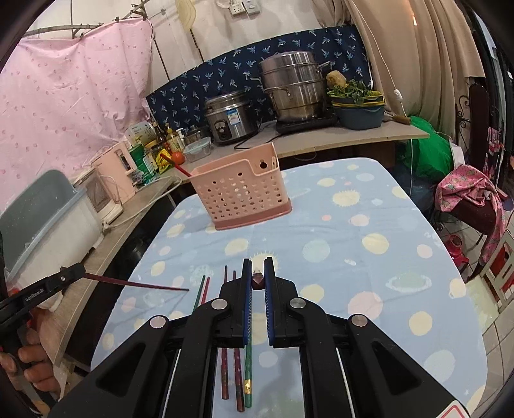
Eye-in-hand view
- For the maroon chopstick at column 224, row 354 to end up at the blue spotted cloth at column 356, row 247, does it shift right or left?
= right
- Reply with right or left: which side of the basket at column 241, row 189 is the blue spotted cloth at column 356, row 247 on in the image?
= right
- Consider the blue spotted cloth at column 356, row 247. Is the green chopstick at column 199, row 295 to its right or its left in the image?
= left
- Quick check: is the basket at column 241, row 189 less than 0.3m wide? Write 1 for yes and 0 for no.
= 1
- Given the basket at column 241, row 189, is the maroon chopstick at column 224, row 354 down or up from it in the picture?
= down
